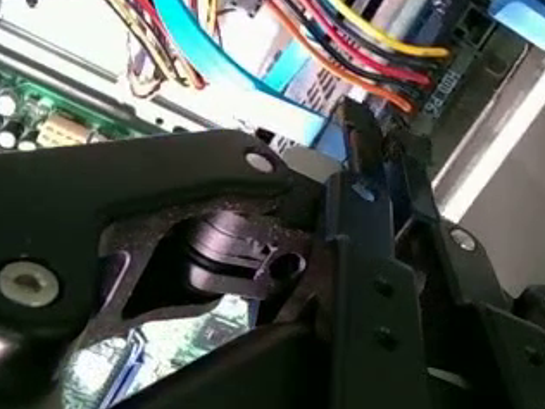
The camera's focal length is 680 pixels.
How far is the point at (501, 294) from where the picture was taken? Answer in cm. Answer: 11.3 centimetres.
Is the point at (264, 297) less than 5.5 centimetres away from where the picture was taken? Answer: No.
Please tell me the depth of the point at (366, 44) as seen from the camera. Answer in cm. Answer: 15.5 centimetres.
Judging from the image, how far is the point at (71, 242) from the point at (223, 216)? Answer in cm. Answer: 3.2 centimetres.
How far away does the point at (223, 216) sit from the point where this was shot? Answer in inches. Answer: 4.2 inches.
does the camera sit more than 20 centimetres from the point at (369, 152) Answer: No.
